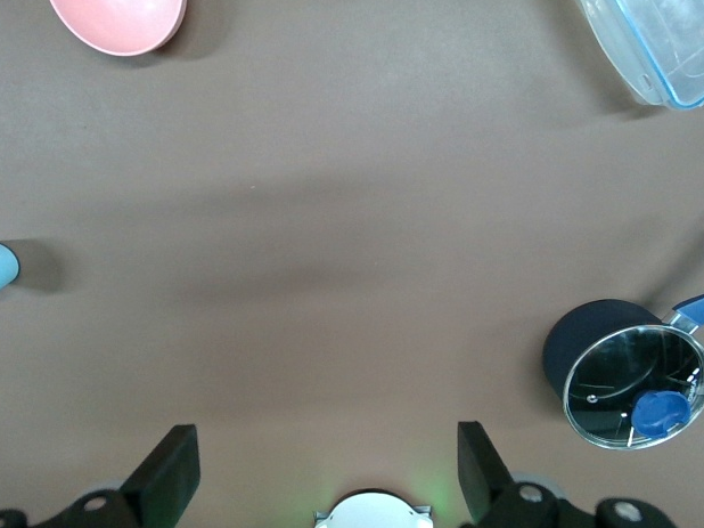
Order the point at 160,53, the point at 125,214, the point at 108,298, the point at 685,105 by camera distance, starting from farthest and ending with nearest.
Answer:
the point at 108,298 → the point at 125,214 → the point at 160,53 → the point at 685,105

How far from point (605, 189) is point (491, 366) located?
265mm

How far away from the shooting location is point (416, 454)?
2.108ft

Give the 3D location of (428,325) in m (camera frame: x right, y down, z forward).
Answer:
(0.101, 0.081, 0.579)

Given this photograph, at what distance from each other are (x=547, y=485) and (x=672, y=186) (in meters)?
0.456

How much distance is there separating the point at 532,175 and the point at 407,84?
0.179 meters

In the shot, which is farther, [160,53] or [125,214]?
[125,214]

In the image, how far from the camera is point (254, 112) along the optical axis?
507 millimetres

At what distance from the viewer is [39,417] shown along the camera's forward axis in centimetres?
65.4

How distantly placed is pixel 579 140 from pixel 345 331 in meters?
0.365

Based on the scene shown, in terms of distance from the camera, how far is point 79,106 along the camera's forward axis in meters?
0.515

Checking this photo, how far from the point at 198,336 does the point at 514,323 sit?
16.62 inches

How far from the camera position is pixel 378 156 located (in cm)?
51.5

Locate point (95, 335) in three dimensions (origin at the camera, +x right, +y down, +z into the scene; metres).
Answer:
(-0.354, 0.099, 0.607)

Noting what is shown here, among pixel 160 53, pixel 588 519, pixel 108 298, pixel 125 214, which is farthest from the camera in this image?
pixel 108 298

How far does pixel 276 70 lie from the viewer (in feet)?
1.614

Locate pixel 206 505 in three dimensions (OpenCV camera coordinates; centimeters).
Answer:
(-23.0, 38.3, 69.4)

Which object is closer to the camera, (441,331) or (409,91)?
(409,91)

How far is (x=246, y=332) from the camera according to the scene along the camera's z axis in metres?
0.594

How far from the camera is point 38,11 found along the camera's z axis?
0.485 m

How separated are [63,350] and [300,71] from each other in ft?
1.635

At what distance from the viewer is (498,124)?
0.498m
